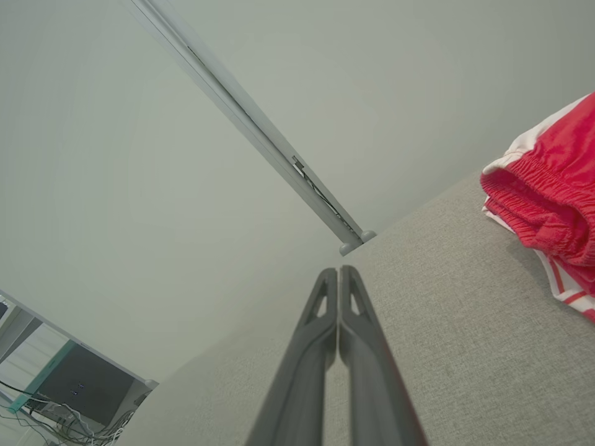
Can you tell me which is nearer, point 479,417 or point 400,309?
point 479,417

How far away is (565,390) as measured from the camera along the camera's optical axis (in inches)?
5.84

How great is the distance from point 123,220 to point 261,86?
0.54 metres

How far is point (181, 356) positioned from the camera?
1142 mm

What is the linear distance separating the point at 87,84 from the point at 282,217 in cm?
52.6

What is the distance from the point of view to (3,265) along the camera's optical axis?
3.393ft

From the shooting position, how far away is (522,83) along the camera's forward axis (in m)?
0.60

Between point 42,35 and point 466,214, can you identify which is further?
point 42,35

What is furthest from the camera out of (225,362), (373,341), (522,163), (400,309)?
(225,362)

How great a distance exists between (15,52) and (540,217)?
1.02 metres

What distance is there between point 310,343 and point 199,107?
758mm

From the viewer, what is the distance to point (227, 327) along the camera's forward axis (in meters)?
1.04

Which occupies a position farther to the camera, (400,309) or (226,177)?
(226,177)

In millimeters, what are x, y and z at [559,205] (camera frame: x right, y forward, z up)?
(167, 178, 12)

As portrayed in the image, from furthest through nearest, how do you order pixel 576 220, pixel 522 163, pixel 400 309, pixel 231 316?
pixel 231 316 → pixel 400 309 → pixel 522 163 → pixel 576 220

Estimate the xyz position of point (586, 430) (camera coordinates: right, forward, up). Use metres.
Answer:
(0.149, 0.131, -0.107)

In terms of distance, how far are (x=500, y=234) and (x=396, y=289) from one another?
0.12 metres

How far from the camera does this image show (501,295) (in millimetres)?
221

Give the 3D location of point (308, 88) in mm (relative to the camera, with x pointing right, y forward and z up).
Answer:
(23, 674, 284)

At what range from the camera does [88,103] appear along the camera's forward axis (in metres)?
0.77

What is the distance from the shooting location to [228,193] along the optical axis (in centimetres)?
82.2

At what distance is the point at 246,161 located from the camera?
778mm

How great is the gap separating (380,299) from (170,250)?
760mm
